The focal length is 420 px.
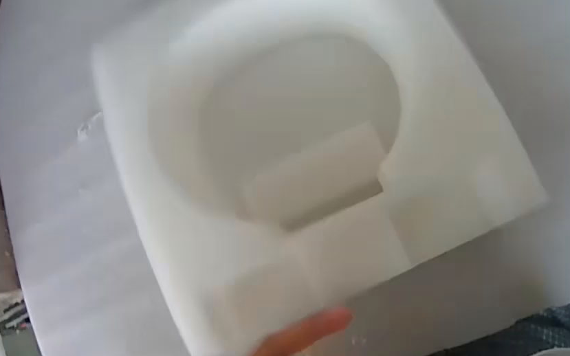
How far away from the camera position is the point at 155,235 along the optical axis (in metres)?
0.274

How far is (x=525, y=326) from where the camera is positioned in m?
0.394

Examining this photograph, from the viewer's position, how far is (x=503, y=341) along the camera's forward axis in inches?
14.61

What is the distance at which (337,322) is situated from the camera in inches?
8.20

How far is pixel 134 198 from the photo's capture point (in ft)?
0.933

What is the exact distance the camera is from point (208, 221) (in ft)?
0.877
